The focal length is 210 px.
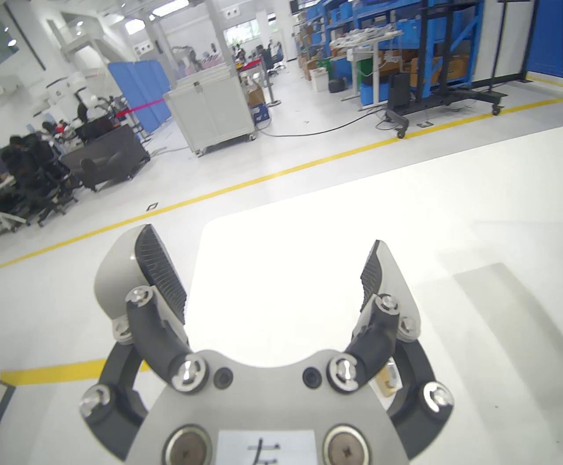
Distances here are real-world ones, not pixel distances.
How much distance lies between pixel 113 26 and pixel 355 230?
8583 mm

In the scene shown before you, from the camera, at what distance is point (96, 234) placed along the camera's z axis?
2.149 metres

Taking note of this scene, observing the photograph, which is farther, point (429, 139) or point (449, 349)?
point (429, 139)

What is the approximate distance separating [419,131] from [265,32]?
6.637 meters

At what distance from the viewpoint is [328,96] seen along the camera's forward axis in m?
3.603

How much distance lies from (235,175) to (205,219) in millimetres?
707

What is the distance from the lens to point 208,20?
2.230 meters

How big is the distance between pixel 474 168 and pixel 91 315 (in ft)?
6.488

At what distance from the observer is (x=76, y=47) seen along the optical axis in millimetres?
4965

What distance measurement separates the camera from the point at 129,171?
3135 millimetres

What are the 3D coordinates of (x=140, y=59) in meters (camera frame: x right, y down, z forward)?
(-3.884, -5.039, 5.726)

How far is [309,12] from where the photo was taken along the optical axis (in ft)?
15.682

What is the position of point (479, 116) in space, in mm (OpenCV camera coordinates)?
(1964, -1112, 1832)

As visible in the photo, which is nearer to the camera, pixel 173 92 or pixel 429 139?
pixel 429 139

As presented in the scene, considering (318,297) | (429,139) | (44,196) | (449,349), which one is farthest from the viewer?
(44,196)

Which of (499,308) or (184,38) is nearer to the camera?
(499,308)

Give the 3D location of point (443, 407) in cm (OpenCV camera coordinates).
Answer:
(5.4, 5.5, 6.1)

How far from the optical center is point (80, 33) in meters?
4.889

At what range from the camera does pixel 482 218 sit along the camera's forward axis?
1.036ft

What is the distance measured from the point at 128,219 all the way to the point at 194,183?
0.786m

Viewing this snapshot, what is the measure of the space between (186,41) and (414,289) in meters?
3.463

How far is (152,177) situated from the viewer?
2.934 m

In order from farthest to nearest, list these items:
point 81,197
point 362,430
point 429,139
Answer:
1. point 81,197
2. point 429,139
3. point 362,430
